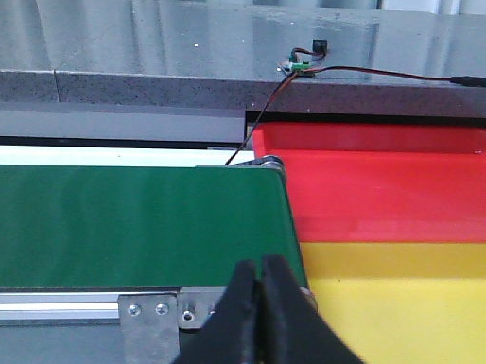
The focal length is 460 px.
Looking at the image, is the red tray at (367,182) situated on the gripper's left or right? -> right
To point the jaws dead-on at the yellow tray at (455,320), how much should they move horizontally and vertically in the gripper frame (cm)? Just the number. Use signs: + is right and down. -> 14.5, 15.5
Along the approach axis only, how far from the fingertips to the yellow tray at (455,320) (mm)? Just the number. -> 182
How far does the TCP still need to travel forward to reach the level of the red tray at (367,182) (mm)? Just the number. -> 391
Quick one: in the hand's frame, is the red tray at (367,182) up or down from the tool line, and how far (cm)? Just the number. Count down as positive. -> 13.1
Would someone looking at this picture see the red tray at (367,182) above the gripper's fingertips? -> yes
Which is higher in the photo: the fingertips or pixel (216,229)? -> pixel (216,229)
